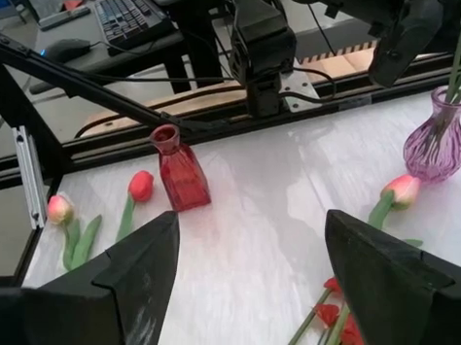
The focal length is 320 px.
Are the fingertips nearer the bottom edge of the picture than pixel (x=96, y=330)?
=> No
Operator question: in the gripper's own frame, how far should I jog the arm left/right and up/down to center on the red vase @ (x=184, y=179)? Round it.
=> 0.06 m left and 0.09 m down
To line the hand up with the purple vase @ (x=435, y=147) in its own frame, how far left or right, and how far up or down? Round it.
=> 0.22 m right and 0.04 m down
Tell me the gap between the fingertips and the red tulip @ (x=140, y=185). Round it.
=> Approx. 0.35 m
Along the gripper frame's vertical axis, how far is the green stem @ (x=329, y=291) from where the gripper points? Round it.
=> 0.16 m down
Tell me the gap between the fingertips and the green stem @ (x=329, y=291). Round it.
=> Approx. 0.24 m
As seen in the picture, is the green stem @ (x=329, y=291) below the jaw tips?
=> Yes
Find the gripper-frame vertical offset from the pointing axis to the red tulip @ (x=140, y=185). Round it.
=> 0.12 m down
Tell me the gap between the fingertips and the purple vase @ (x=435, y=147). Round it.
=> Approx. 0.32 m
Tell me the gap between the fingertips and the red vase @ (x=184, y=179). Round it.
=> Approx. 0.29 m
